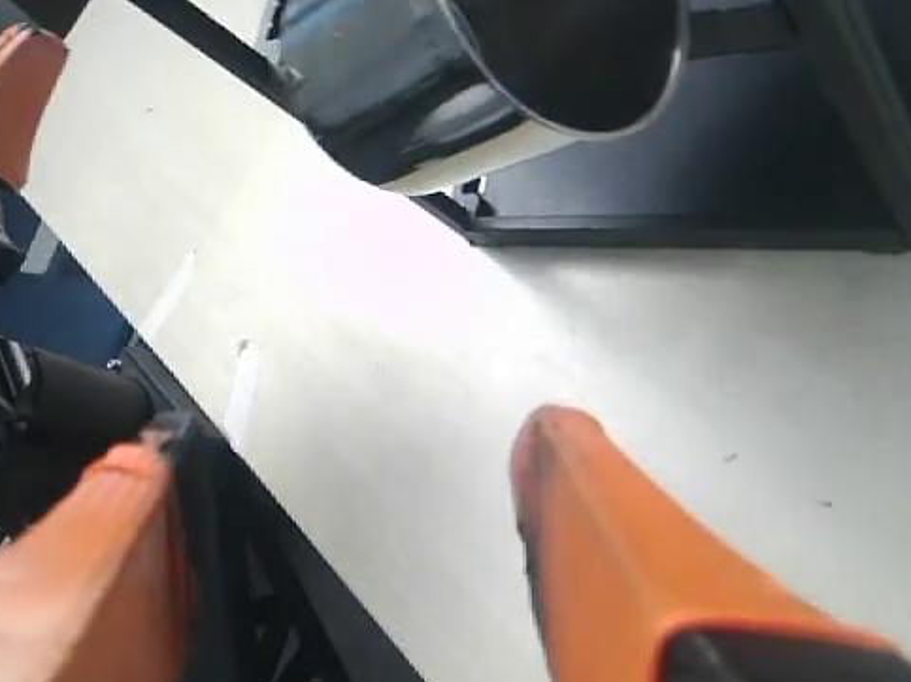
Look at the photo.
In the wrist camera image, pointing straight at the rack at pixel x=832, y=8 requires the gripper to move up.
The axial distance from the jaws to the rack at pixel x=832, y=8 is 16 cm.
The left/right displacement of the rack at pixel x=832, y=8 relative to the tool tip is 13 cm to the right.
